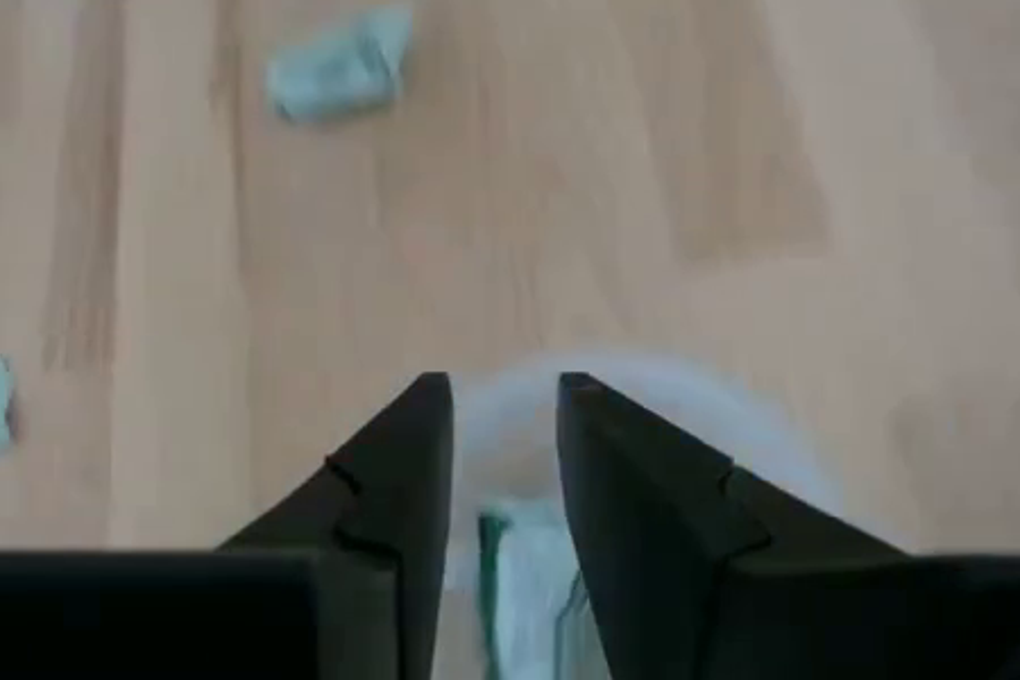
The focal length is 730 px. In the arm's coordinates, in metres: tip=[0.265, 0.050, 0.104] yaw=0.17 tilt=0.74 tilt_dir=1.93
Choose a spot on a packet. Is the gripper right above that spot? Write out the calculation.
Packet: at (529, 567)
Going straight down, the gripper lands at: (534, 474)
Gap right in the image ≈ -0.002 m
Gap up in the image ≈ -0.025 m
Image right, in the arm's axes = (cos(yaw), sin(yaw)) = (cos(0.17), sin(0.17)) = (0.986, 0.169)
Image up, in the arm's axes = (-sin(yaw), cos(yaw)) = (-0.169, 0.986)
Move = gap right * image right + gap up * image up = -0.002 * (0.986, 0.169) + (-0.025) * (-0.169, 0.986) = (0.002, -0.025) m
Goal = tip + move = (0.265, 0.050) + (0.002, -0.025) = (0.267, 0.025) m
Length of the move = sqrt(0.002^2 + (-0.025)^2) = 0.025 m
Lined up (within 0.02 m)? 0.025 >= 0.02, so no
